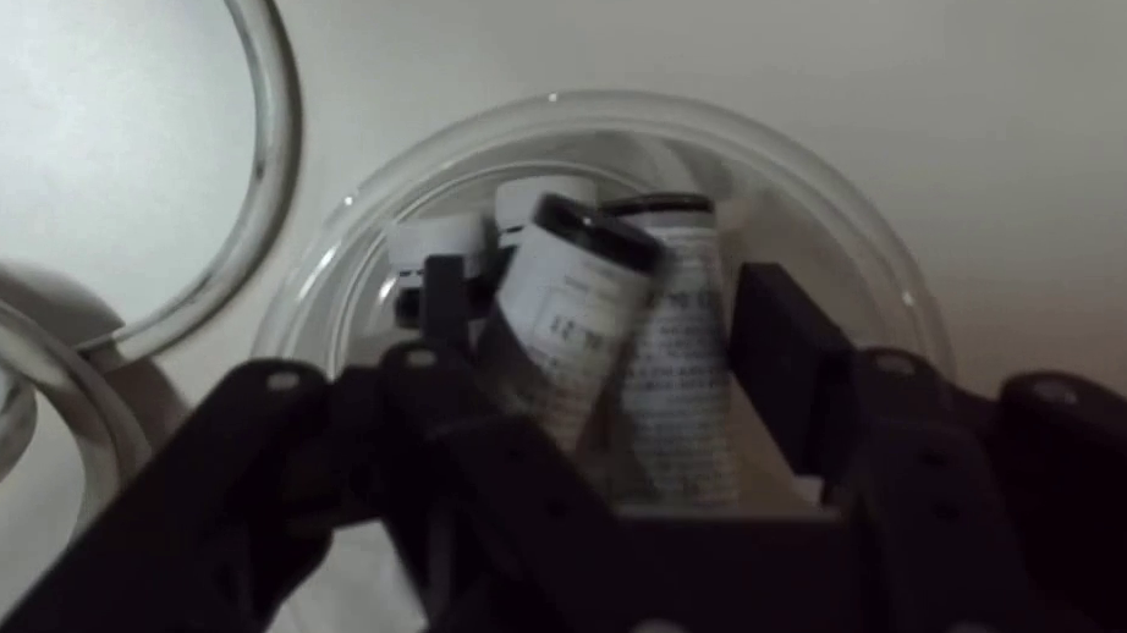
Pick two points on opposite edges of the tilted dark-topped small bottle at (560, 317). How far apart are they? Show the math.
Physical size ≈ 2.5 cm
Edges: (497, 287), (624, 348)
Size in the image = √((624 − 497)² + (348 − 287)²) = 141 px
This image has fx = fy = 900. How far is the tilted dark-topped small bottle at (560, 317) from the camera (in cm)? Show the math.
Depth = focal length × physical size ÷ size in the image = 900 × 2.5 ÷ 141 = 16.0 cm
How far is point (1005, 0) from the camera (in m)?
0.216
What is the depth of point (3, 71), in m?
0.206
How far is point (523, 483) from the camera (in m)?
0.091
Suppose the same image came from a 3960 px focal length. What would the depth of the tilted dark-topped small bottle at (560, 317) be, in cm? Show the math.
Depth = focal length × physical size ÷ size in the image = 3960 × 2.5 ÷ 141 = 70.2 cm
